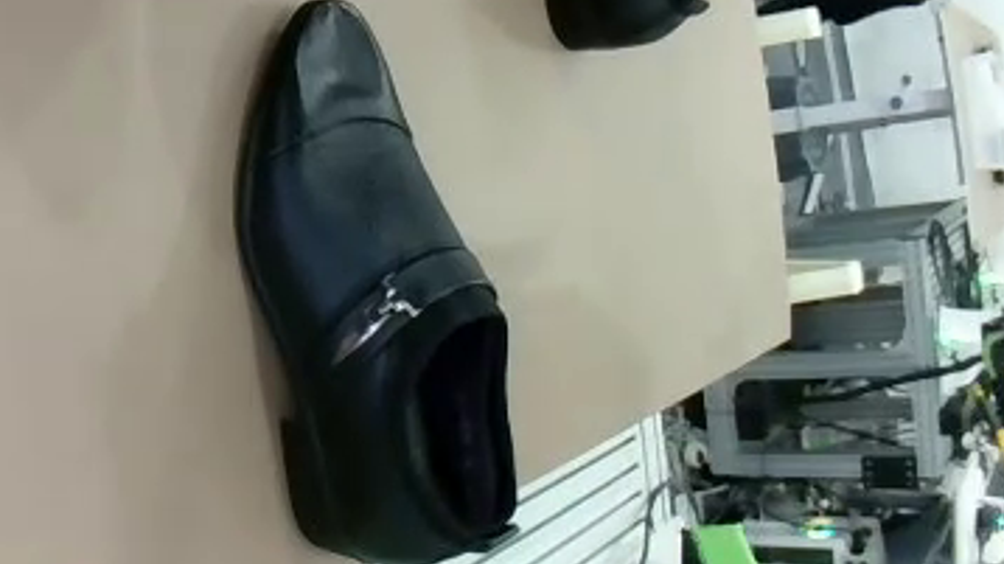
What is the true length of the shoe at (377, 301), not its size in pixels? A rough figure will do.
close to 27cm
